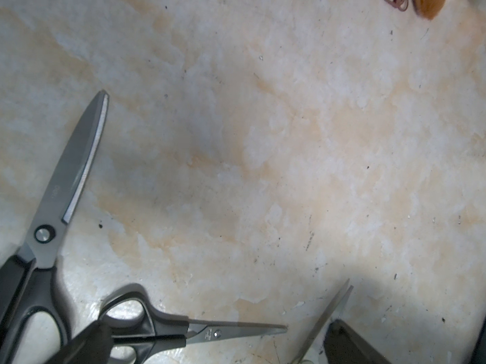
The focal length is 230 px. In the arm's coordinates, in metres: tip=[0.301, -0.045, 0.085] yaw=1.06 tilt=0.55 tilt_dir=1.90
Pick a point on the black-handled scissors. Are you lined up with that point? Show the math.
Black-handled scissors: pixel (19, 290)
Spot straight below the gripper: (186, 268)
Error right in the image ≈ -0.092 m
Error up in the image ≈ 0.003 m
Image right, in the arm's axes = (cos(yaw), sin(yaw)) = (cos(1.06), sin(1.06)) = (0.489, 0.872)
Image up, in the arm's axes = (-sin(yaw), cos(yaw)) = (-0.872, 0.489)
Move = error right × image right + error up × image up = -0.092 × (0.489, 0.872) + 0.003 × (-0.872, 0.489) = (-0.048, -0.079) m
Target = tip + move = (0.301, -0.045) + (-0.048, -0.079) = (0.253, -0.124) m
Distance to move = √((-0.048)² + (-0.079)²) = 0.092 m
Lined up (within 0.02 m)? 0.092 ≥ 0.02, so no
